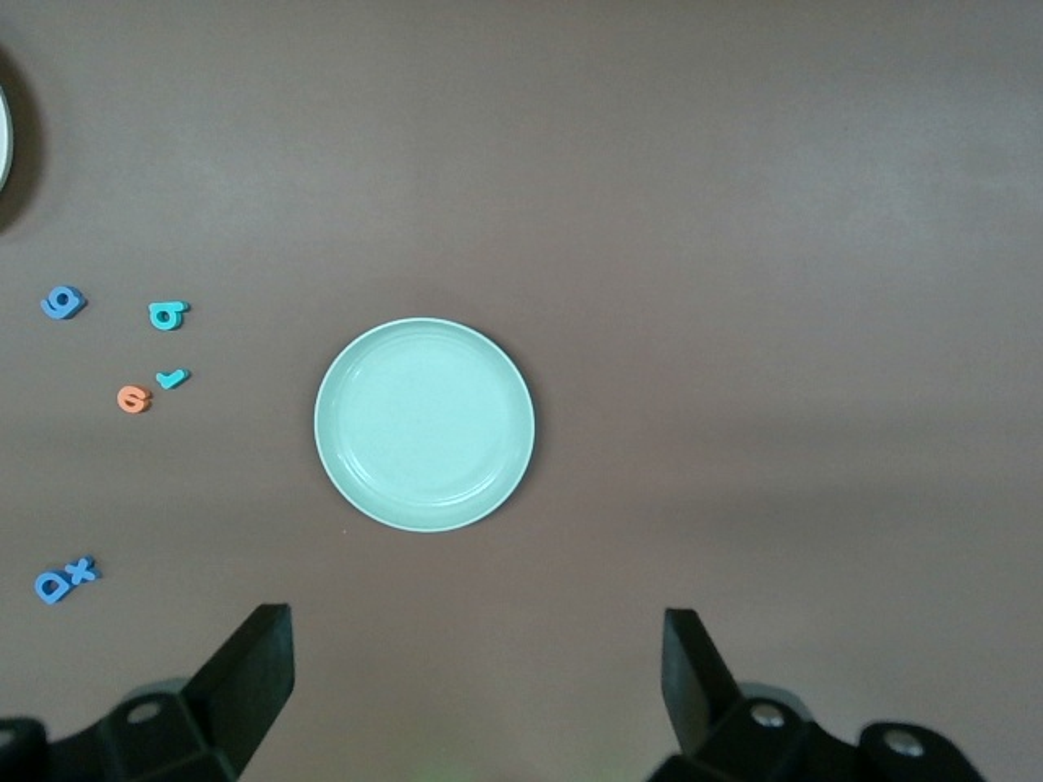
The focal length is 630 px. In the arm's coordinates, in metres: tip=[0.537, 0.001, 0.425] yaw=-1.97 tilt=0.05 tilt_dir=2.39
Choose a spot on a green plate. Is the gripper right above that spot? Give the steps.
Green plate: at (426, 424)
Where the gripper would land: (516, 387)
Offset right in the image ≈ -0.086 m
Offset up in the image ≈ -0.036 m
Image right, in the arm's axes = (cos(yaw), sin(yaw)) = (cos(-1.97), sin(-1.97)) = (-0.389, -0.921)
Image up, in the arm's axes = (-sin(yaw), cos(yaw)) = (0.921, -0.389)
Move = offset right × image right + offset up × image up = -0.086 × (-0.389, -0.921) + (-0.036) × (0.921, -0.389) = (0.000, 0.093) m
Goal = tip + move = (0.537, 0.001) + (0.000, 0.093) = (0.537, 0.094) m
Length of the move = √(0.000² + 0.093²) = 0.093 m
Lined up (within 0.02 m)? 0.093 ≥ 0.02, so no
